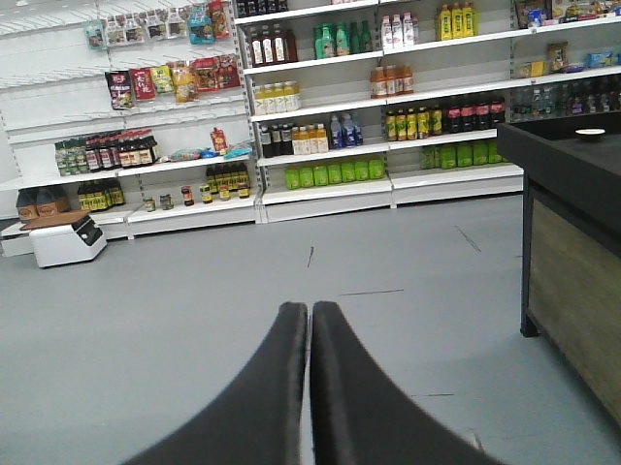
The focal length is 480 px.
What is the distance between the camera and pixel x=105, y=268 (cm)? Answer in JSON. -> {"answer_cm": 286.1}
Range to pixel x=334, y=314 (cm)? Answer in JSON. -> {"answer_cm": 10.6}
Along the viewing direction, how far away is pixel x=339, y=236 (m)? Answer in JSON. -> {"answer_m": 2.833}
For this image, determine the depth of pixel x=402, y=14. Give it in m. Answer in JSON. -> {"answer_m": 2.969}
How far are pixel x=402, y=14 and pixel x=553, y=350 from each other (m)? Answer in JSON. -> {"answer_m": 2.202}
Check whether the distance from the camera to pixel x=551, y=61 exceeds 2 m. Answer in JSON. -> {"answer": true}
